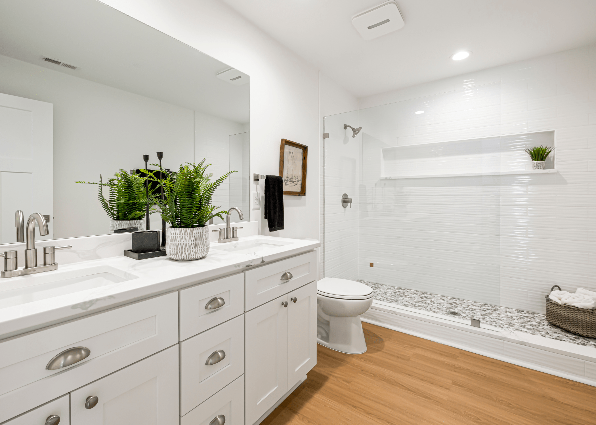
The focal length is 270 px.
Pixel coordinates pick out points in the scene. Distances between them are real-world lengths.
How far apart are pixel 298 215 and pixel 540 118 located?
2.35m

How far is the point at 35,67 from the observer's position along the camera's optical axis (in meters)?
1.05

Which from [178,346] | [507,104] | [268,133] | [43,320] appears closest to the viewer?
[43,320]

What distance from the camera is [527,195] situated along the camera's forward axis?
252 cm

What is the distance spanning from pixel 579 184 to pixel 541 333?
4.34ft

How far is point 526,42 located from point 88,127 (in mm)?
3105

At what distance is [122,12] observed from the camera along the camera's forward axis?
4.21 ft

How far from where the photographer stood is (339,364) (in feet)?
6.26

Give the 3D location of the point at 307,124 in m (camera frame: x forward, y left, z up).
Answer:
(2.59, -0.09, 0.84)

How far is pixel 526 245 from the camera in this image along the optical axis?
2.55m

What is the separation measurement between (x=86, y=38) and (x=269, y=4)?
1119mm

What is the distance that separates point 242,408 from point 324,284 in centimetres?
118

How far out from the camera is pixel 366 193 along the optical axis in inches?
109

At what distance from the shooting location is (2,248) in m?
0.98

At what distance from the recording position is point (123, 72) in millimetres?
1309

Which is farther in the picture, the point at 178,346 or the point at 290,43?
the point at 290,43

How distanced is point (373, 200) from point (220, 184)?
1692 mm

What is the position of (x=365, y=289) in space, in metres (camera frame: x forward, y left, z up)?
(2.10, -0.52, -0.59)

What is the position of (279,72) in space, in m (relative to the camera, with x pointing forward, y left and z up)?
(2.21, 0.15, 1.13)

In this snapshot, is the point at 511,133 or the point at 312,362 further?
the point at 511,133

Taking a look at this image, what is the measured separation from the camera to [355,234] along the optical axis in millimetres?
2863

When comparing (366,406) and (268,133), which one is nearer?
(366,406)

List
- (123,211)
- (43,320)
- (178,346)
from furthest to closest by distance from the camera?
(123,211) → (178,346) → (43,320)
